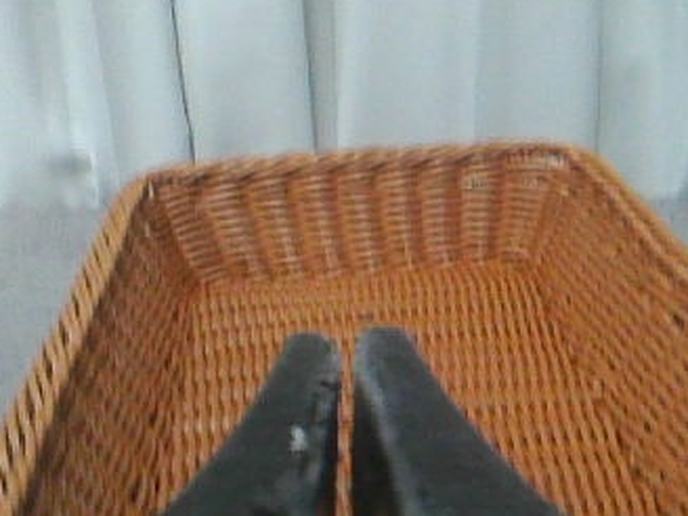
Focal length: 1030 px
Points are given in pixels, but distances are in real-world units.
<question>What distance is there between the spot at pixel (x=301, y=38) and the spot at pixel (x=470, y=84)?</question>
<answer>Close to 111 mm.</answer>
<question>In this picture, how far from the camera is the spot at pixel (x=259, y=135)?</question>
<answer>Around 655 mm.</answer>
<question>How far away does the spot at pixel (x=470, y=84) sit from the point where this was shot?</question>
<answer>643 mm from the camera.</answer>
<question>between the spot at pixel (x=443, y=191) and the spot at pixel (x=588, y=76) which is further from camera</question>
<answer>That's the spot at pixel (x=588, y=76).</answer>
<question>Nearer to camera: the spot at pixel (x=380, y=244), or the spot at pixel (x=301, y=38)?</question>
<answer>The spot at pixel (x=380, y=244) is nearer.</answer>
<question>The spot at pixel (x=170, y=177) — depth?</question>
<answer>Around 529 mm.</answer>
